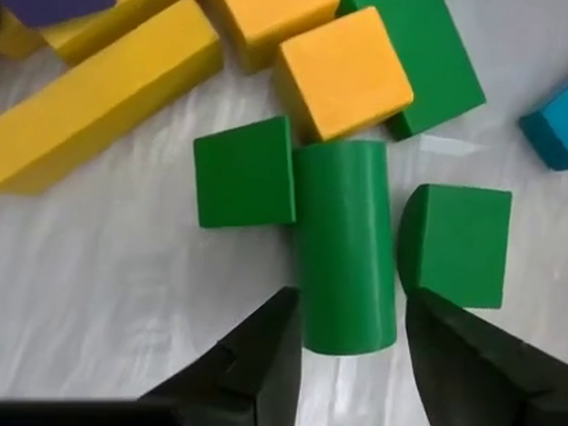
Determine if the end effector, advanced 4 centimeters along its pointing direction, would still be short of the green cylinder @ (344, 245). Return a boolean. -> False
